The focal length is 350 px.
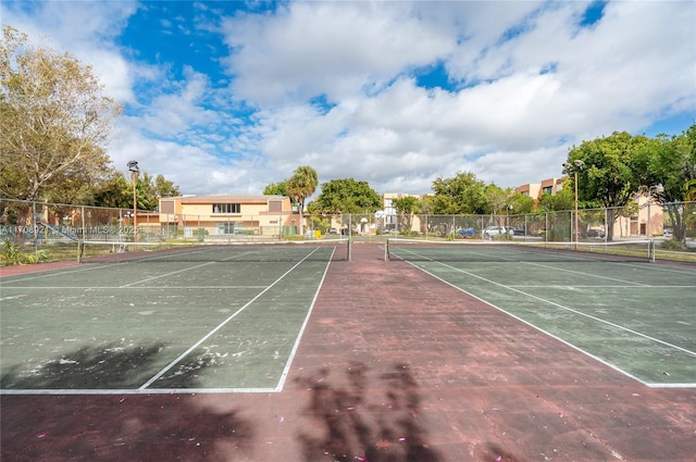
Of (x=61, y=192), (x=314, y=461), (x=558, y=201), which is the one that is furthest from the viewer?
(x=558, y=201)

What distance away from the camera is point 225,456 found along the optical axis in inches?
115

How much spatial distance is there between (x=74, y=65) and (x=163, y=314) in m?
25.5

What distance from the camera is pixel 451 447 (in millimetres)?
3029

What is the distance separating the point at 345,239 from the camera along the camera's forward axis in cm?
4091

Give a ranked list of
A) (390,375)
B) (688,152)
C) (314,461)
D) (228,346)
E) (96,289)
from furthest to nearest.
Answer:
(688,152) > (96,289) > (228,346) > (390,375) > (314,461)

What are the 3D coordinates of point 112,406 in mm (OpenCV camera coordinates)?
(-2510, 1867, 3734)

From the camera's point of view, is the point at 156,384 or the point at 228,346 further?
the point at 228,346

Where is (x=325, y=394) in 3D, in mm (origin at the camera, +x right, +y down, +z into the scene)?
(-252, 1846, 3963)

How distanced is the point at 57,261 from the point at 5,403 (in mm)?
19108

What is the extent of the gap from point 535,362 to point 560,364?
313 mm

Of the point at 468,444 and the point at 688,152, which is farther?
the point at 688,152

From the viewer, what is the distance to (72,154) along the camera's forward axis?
24.1 m

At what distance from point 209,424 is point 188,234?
40453 mm

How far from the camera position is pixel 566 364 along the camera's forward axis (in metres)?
4.79

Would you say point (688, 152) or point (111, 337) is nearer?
point (111, 337)

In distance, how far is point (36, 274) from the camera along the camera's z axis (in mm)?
14156

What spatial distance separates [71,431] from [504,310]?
7.65 m

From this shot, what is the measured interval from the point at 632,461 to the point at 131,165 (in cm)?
3017

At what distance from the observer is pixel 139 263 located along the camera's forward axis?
1834 cm

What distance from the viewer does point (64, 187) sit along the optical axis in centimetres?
2800

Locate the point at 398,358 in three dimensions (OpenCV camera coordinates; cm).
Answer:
(73, 182, 502)

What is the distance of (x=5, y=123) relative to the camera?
21969mm
